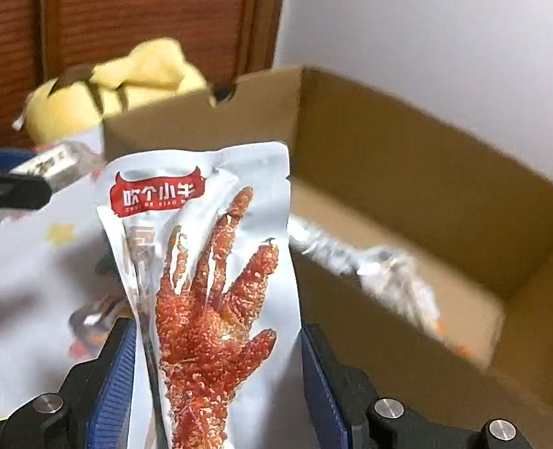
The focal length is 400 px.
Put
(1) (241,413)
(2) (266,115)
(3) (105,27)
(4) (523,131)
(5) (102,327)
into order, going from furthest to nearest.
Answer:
(4) (523,131), (3) (105,27), (2) (266,115), (5) (102,327), (1) (241,413)

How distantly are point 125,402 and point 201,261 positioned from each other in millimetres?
53

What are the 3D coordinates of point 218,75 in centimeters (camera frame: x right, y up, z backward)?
(-18.1, 49.5, -124.8)

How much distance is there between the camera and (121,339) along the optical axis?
100 mm

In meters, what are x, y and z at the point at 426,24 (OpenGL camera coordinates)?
(0.784, 0.983, -1.722)

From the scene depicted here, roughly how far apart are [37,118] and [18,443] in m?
0.698

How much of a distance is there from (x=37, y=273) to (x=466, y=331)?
0.358 meters

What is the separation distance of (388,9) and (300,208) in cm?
186.8

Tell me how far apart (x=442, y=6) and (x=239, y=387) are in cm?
206.3

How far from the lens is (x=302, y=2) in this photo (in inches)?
81.02

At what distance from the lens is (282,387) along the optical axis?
0.113 metres

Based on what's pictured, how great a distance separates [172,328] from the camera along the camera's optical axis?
0.116 meters

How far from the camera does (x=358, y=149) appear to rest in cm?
38.6

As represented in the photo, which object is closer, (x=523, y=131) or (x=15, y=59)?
(x=15, y=59)

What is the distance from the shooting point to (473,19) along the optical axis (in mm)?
1570

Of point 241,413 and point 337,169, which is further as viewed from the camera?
point 337,169

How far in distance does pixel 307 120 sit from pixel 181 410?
0.349m

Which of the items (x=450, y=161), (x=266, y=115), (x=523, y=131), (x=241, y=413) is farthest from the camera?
(x=523, y=131)

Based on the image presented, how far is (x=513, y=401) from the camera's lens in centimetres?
12.5

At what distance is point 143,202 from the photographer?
0.143m

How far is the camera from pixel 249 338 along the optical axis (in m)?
0.118

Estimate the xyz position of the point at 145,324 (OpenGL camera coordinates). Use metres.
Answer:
(-0.040, -0.031, -0.116)

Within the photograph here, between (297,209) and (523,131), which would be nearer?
(297,209)
